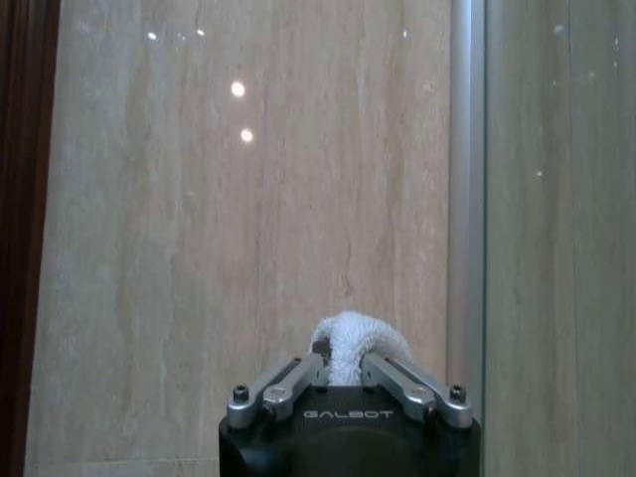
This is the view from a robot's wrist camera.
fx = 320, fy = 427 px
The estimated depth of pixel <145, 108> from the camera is 38.3 cm.
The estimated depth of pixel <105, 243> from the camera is 36.8 cm.
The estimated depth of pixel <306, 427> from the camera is 12.1 cm.
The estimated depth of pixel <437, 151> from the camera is 44.9 cm.
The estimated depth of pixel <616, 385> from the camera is 48.6 cm.
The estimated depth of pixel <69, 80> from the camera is 37.0 cm.
